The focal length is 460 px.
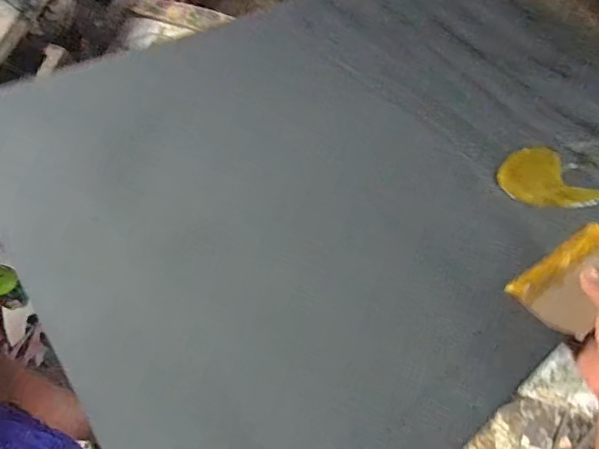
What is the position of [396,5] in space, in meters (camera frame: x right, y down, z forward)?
(0.189, -0.434, 0.894)

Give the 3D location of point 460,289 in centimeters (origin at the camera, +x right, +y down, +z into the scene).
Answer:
(19.9, 7.8, 58.4)

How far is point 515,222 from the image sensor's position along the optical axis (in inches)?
24.31

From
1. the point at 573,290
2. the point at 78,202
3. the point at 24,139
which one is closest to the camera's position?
the point at 573,290

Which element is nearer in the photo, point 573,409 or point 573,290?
point 573,290

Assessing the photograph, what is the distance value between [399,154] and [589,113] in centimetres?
32.1

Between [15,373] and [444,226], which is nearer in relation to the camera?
[15,373]

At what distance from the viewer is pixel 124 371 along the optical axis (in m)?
0.74

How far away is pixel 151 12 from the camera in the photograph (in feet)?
2.84

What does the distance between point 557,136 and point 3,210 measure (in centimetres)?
81.1

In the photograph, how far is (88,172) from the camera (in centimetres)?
68.5

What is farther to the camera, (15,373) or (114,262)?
(114,262)

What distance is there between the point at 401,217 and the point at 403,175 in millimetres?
69

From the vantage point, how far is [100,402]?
0.72 m

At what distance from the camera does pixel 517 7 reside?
0.99 meters

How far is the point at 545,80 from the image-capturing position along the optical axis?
79.3 centimetres

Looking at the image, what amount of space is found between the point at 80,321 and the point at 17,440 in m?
0.21

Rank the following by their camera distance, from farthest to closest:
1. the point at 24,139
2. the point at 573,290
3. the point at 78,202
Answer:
the point at 78,202 > the point at 24,139 > the point at 573,290

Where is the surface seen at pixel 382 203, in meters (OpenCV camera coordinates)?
(0.123, -0.034, 0.692)

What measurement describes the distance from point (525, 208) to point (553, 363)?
0.729 feet

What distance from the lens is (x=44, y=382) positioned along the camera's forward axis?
1.844ft

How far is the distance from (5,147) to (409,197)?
56.0cm

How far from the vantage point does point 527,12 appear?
0.99 m
